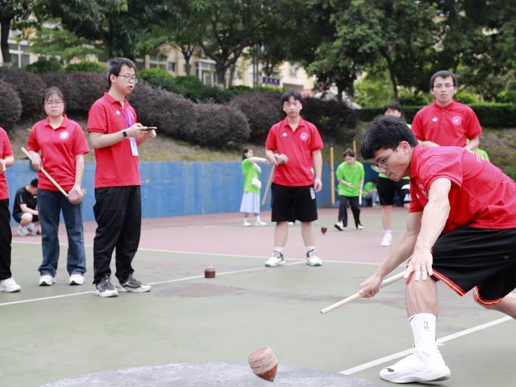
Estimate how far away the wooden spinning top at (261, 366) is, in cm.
381.2
